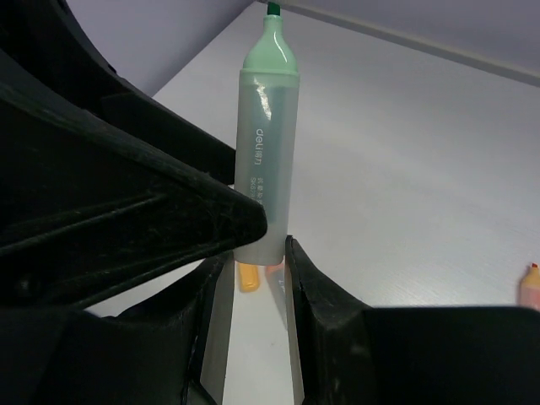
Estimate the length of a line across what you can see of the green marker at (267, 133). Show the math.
Real size ≈ 2.3 cm
Edge pixels: (237, 132), (295, 135)
Size in pixels = √((295 − 237)² + (135 − 132)²) = 58 px
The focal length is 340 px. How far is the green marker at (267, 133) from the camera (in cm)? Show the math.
Distance from the camera = focal length × real size ÷ size in pixels = 340 × 2.3 ÷ 58 = 13.5 cm
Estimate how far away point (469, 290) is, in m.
0.365
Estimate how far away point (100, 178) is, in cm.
9.1
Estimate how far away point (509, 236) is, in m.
0.385
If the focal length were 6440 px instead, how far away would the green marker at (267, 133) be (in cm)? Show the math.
Distance from the camera = focal length × real size ÷ size in pixels = 6440 × 2.3 ÷ 58 = 255.4 cm
